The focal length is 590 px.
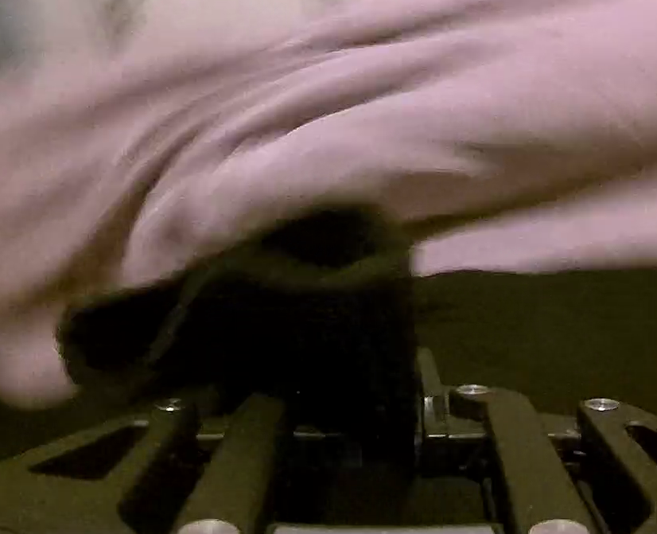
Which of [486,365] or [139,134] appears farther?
[139,134]

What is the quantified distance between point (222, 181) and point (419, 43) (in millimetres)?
233

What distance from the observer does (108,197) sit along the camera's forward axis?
479 mm

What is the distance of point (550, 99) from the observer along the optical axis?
371mm

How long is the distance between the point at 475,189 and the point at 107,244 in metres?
0.311

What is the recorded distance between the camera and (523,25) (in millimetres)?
529

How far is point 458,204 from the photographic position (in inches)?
15.83

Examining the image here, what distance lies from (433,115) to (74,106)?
0.331m

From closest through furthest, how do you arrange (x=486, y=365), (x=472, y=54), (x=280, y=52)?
(x=486, y=365), (x=472, y=54), (x=280, y=52)

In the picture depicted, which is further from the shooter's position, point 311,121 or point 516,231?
point 311,121

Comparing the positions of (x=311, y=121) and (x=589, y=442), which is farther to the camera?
(x=311, y=121)

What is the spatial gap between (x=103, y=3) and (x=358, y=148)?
1.975 meters

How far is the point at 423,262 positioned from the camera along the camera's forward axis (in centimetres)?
39.0

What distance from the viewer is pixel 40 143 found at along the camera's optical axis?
1.625ft

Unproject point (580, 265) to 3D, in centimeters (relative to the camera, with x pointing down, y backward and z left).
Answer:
(0.0, -28.8, -13.0)

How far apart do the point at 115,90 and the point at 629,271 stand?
1.516 feet

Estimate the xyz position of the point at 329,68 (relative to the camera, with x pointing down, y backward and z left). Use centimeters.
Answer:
(-17.8, -51.5, 0.1)

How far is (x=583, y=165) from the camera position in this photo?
0.371 meters

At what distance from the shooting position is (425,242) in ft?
1.351

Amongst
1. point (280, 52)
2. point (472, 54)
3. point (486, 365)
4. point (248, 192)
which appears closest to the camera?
point (486, 365)

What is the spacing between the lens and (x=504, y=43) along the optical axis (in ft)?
1.657

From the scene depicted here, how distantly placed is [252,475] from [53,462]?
0.096 feet

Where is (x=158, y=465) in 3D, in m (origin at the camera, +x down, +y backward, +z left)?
(0.028, -0.077, 0.024)
